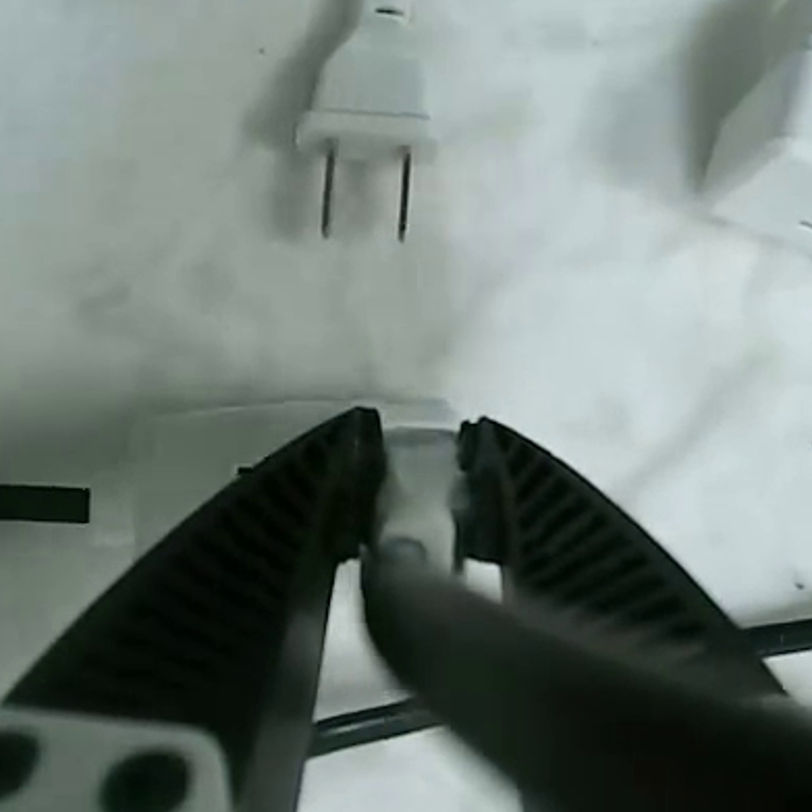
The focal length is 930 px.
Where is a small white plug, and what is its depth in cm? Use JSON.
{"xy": [370, 100], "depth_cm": 15.7}
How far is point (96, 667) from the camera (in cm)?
8.6
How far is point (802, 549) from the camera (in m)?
0.172
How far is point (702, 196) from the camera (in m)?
0.171
